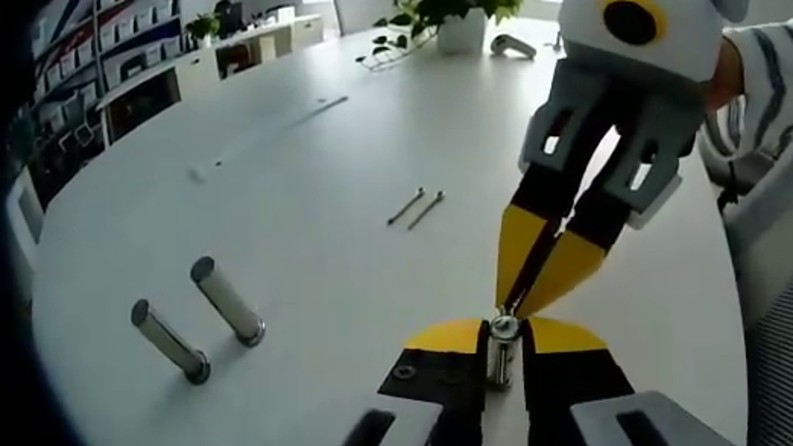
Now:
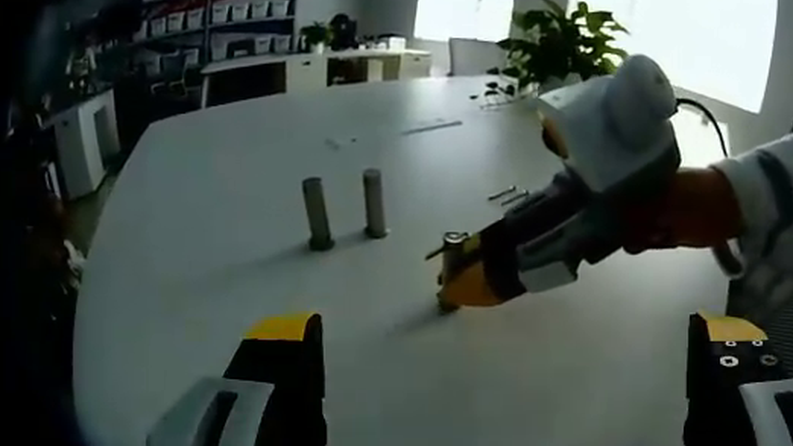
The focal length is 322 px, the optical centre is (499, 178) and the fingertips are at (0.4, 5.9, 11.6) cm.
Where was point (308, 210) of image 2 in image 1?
[153, 341]
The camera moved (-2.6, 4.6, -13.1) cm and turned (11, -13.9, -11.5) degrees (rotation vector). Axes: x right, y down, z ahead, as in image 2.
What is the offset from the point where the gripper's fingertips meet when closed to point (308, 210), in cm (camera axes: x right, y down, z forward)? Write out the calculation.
Match in image 1: (153, 341)
Lens distortion: too large to triangulate
Depth ~ 24.2 cm
Right of the camera ~ -16.6 cm
Down from the camera ~ 2.8 cm
Offset = (right, down, depth) - fingertips = (-16.6, 2.8, 24.2) - (0.4, 5.9, 11.6) = (-17.0, -3.1, 12.6) cm
If I closed now, would that point be between the fingertips? no
